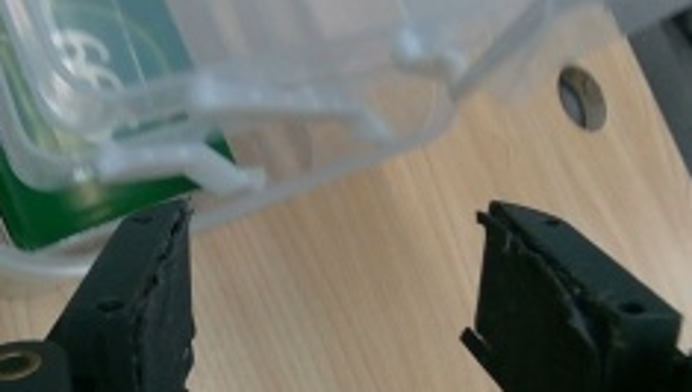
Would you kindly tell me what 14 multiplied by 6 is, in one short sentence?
14 multiplied by 6 is 84.
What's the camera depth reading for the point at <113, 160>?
0.182 m
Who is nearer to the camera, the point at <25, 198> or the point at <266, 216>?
the point at <25, 198>
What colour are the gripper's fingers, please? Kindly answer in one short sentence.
The gripper's fingers are black.
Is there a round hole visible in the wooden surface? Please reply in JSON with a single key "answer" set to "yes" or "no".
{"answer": "yes"}
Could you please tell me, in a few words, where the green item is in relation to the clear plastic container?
Inside or beneath the container
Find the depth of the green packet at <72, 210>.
0.175 m
